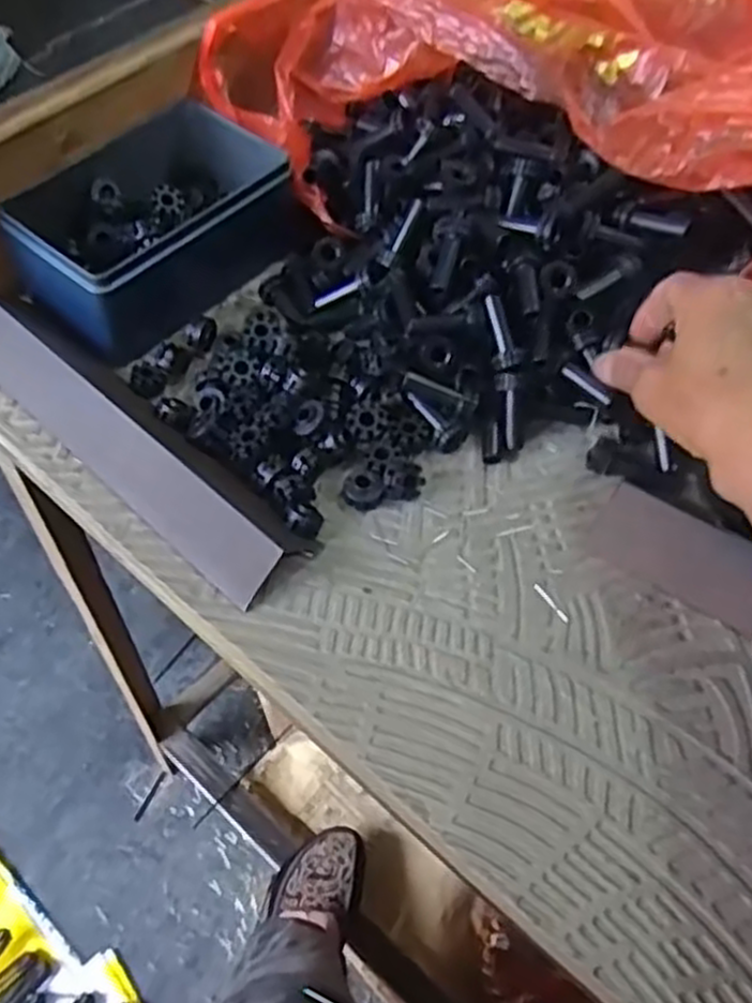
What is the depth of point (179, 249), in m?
0.435
